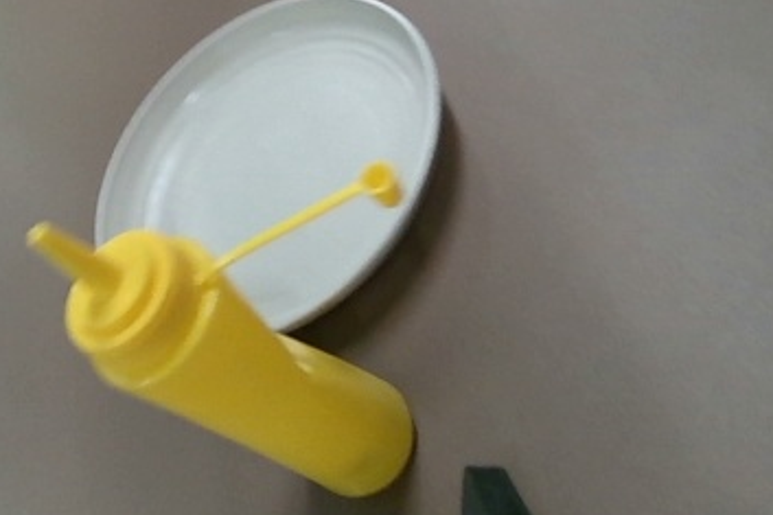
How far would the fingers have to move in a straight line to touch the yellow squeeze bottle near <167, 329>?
2.5 inches
